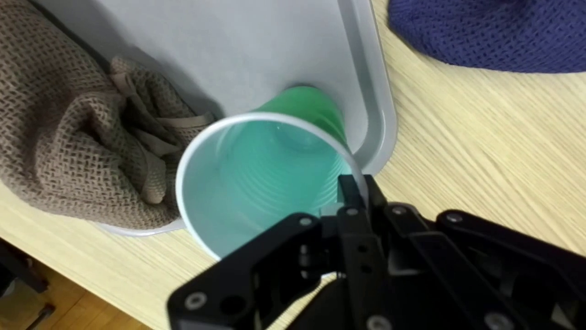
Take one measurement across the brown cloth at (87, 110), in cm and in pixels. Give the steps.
Real size ~ 11.6 cm
Edge pixels: (35, 206), (116, 58)
Size in pixels = sqrt((116 - 35)**2 + (206 - 58)**2) = 169 px
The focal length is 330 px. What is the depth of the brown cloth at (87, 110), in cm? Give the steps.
Distance from the camera = focal length * real size / size in pixels = 330 * 11.6 / 169 = 22.7 cm
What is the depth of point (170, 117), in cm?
26.5
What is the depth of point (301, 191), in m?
0.228
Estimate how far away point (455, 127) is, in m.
0.255
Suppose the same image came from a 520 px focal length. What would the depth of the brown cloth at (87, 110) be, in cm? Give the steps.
Distance from the camera = focal length * real size / size in pixels = 520 * 11.6 / 169 = 35.7 cm
